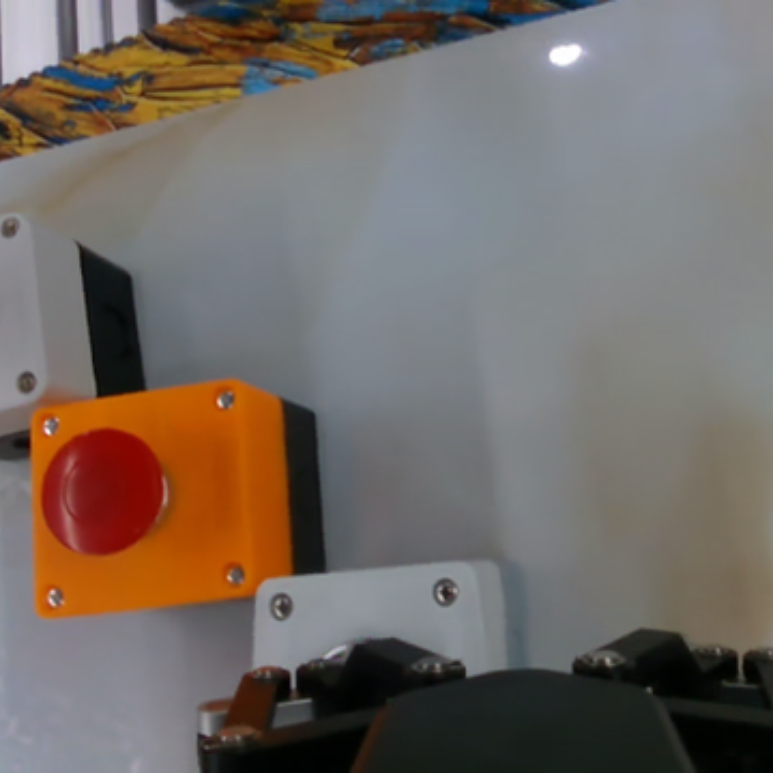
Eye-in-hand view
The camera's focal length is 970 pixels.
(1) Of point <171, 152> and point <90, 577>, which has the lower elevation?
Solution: point <171, 152>
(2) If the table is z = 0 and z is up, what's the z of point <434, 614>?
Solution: approx. 0.074 meters
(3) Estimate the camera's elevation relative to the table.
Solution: approx. 0.363 meters
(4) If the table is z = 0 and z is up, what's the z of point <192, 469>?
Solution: approx. 0.067 meters
